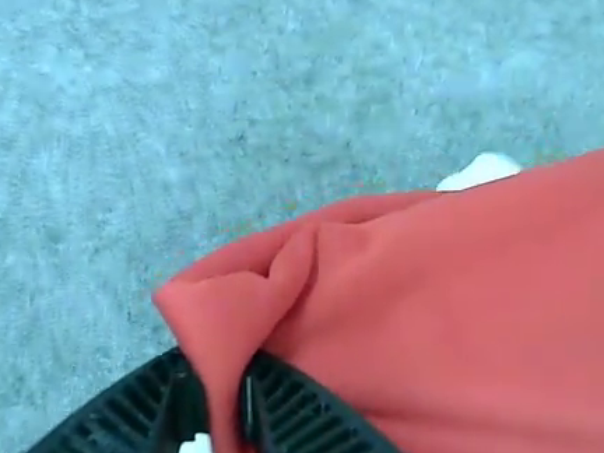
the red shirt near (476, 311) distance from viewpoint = 6.4 in
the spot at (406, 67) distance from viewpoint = 10.9 in
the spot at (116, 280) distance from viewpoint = 7.8 in
